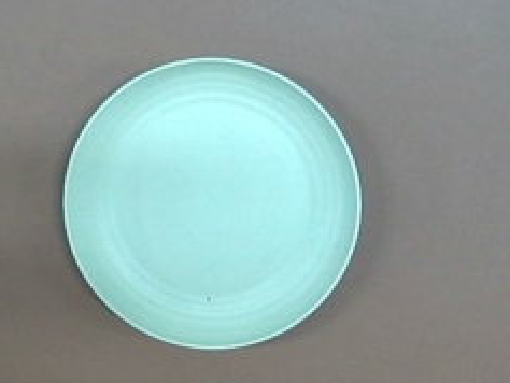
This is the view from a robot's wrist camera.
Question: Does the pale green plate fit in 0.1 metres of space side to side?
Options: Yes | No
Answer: No

